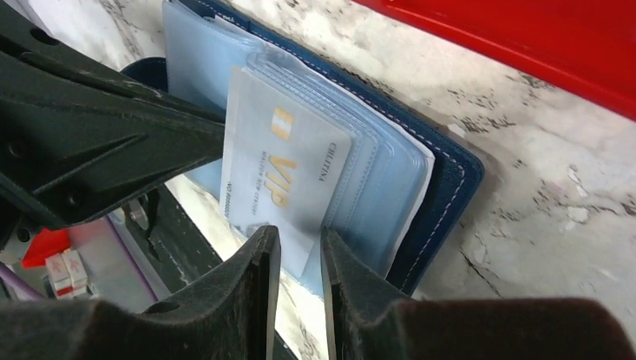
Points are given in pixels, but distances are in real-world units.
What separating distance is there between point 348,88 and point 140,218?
248 mm

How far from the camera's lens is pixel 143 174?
0.163 m

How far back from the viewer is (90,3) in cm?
24.7

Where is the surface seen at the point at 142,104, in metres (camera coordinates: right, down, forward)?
(-0.068, -0.029, 0.145)

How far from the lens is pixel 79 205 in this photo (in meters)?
0.161

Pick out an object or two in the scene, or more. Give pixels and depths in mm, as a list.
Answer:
- silvery-grey card (282, 175): 147 mm

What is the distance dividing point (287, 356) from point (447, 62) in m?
0.202

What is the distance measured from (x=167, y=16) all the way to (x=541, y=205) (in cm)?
15.7

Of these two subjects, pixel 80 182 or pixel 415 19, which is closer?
pixel 415 19

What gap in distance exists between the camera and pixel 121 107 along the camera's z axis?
13.9cm

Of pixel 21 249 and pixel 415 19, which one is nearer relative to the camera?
pixel 415 19

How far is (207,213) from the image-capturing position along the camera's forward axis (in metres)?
0.238

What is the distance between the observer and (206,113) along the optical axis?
157 millimetres

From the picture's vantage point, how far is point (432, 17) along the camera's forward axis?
6.5cm

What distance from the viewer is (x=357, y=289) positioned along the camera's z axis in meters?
0.082

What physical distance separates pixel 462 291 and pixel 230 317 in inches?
3.41

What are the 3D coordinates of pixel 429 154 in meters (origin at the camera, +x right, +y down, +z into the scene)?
(0.032, -0.007, 0.107)

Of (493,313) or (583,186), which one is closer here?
(493,313)
